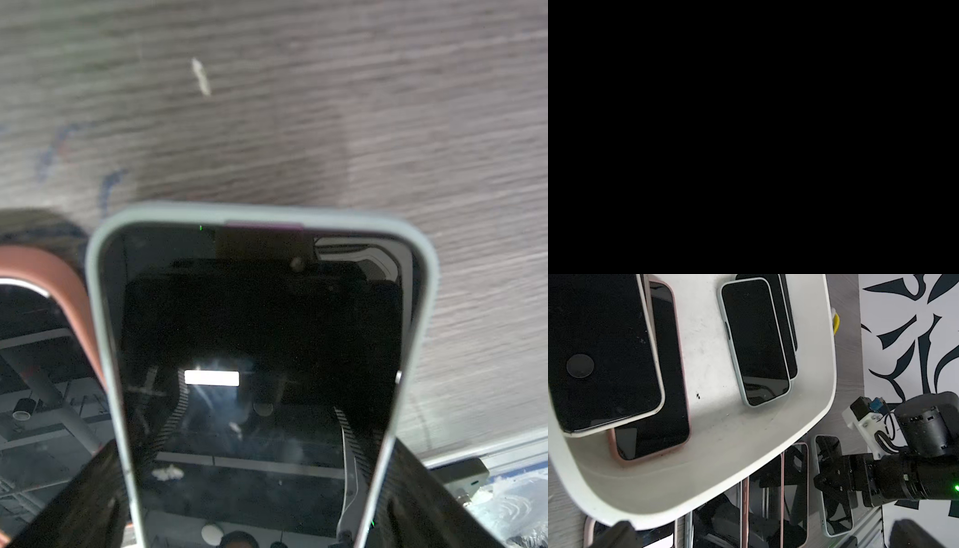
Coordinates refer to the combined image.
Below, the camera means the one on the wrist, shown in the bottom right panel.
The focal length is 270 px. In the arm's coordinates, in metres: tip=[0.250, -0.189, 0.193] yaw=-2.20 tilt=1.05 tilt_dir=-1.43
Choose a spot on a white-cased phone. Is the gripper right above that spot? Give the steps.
White-cased phone: at (583, 319)
Where the gripper would land: (616, 495)
Error right in the picture ≈ -0.019 m
Error up in the picture ≈ 0.106 m
Picture right, in the arm's axes = (cos(yaw), sin(yaw)) = (cos(-2.20), sin(-2.20)) = (-0.589, -0.808)
Picture up, in the arm's axes = (-sin(yaw), cos(yaw)) = (0.808, -0.589)
Move = error right · picture right + error up · picture up = -0.019 · (-0.589, -0.808) + 0.106 · (0.808, -0.589) = (0.097, -0.047) m
Goal = tip + move = (0.250, -0.189) + (0.097, -0.047) = (0.347, -0.236) m
Distance to move = √(0.097² + (-0.047)²) = 0.108 m
Lined up (within 0.02 m)? 0.108 ≥ 0.02, so no
